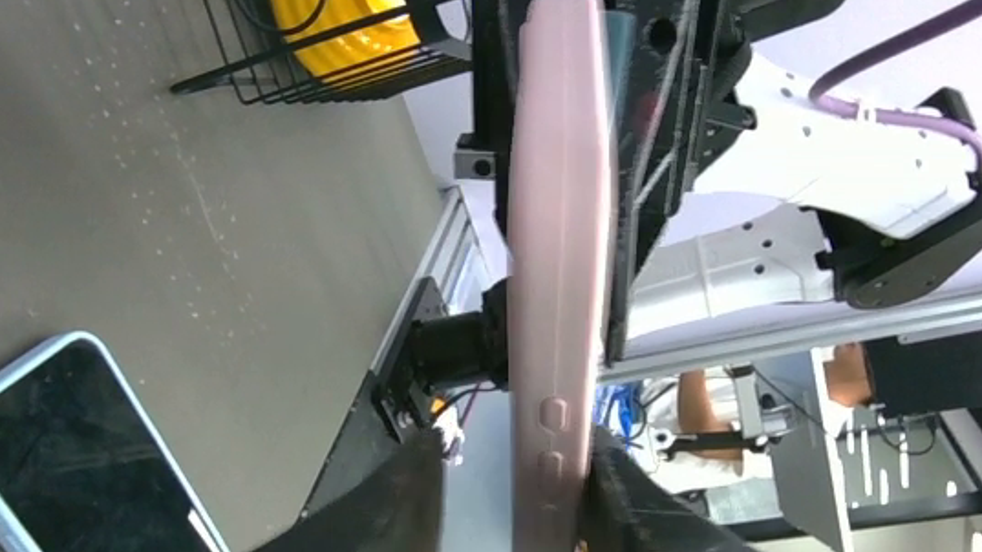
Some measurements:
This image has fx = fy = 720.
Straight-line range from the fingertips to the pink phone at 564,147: 7 cm.
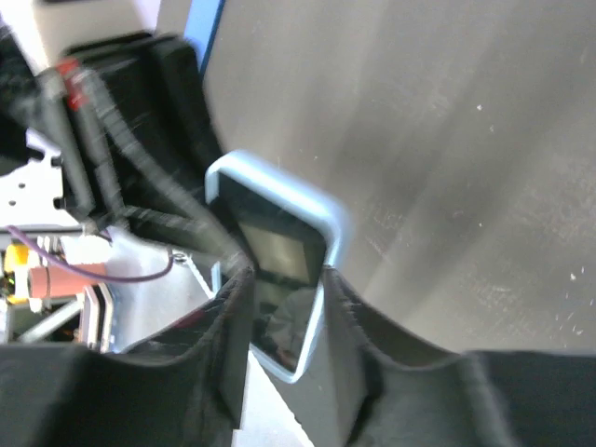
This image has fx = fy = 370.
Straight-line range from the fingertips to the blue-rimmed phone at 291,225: 3 cm.
